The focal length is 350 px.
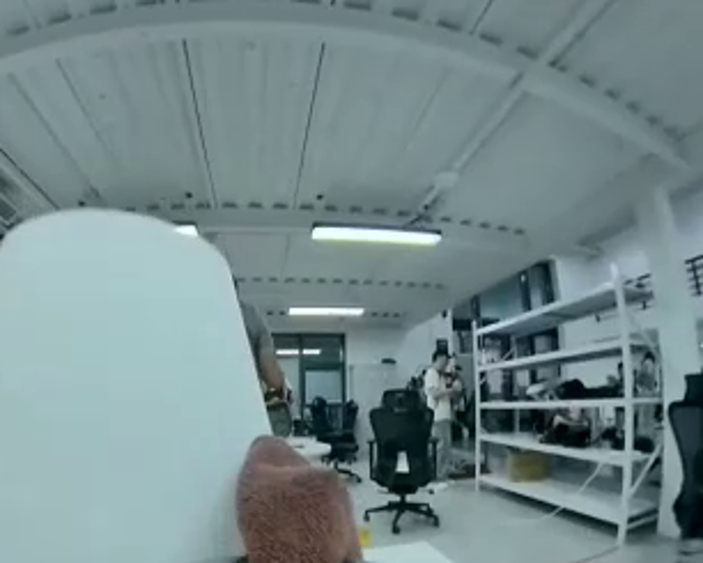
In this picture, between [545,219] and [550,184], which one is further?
[545,219]

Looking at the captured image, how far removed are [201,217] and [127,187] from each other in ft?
2.372

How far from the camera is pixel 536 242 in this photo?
3833 mm

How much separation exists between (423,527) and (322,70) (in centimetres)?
331.3

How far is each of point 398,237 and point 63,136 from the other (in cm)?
277.1

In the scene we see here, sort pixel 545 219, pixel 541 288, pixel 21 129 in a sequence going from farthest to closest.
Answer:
pixel 541 288 > pixel 545 219 > pixel 21 129

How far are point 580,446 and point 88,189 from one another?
4779mm

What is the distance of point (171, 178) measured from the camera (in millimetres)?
2769

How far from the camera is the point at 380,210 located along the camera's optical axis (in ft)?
11.763

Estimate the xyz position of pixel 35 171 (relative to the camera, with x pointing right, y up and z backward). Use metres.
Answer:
(-2.461, 1.097, -2.248)

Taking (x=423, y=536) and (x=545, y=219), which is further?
(x=545, y=219)

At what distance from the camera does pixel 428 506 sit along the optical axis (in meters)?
2.588

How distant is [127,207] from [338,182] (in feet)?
6.512

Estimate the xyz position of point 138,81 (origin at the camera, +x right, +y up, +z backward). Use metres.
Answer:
(-1.193, 1.288, -1.865)

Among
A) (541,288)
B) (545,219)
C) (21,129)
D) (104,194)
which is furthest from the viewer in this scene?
(541,288)

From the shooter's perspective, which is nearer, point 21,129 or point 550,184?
point 21,129

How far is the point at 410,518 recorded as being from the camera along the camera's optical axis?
2562 mm

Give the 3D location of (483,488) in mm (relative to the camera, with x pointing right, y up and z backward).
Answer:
(1581, -2209, -3389)

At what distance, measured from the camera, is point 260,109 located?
2276mm

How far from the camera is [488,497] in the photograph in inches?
119.22

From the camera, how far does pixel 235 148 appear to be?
2591mm

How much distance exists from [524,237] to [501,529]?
9.963 feet

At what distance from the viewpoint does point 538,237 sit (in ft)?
12.521
